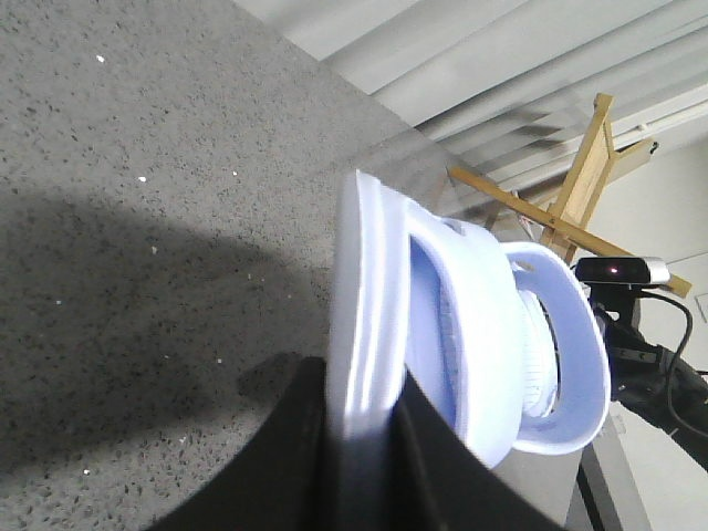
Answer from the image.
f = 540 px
- which farther the point at (123, 443) vs the point at (208, 470): the point at (208, 470)
- depth excess of the point at (210, 343) over the point at (190, 485): 42 mm
- greater camera distance (the point at (578, 184), the point at (456, 367)): the point at (578, 184)
- the point at (410, 510) distance to camera: 74 mm
- est. distance the point at (578, 184) to the point at (190, 485): 838 mm
